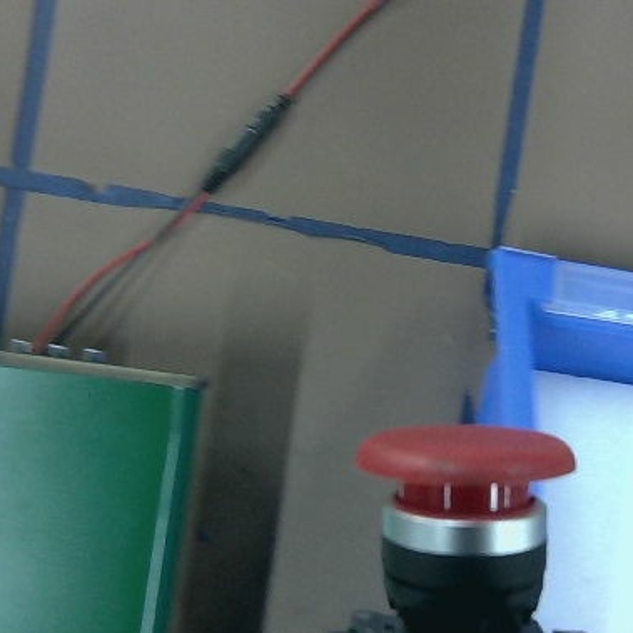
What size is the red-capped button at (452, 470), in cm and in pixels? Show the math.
Physical span ≈ 3.8 cm
Opposite edges: (368, 470), (570, 470)
Span in the image = 570 − 368 = 202 px
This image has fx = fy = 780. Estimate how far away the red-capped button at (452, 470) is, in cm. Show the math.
Distance from the camera = focal length × physical span ÷ span in the image = 780 × 3.8 ÷ 202 = 14.7 cm
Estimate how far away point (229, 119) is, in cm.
38.3
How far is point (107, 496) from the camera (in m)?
0.32
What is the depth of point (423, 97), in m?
0.39
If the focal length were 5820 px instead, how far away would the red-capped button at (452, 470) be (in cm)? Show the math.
Distance from the camera = focal length × physical span ÷ span in the image = 5820 × 3.8 ÷ 202 = 109.5 cm
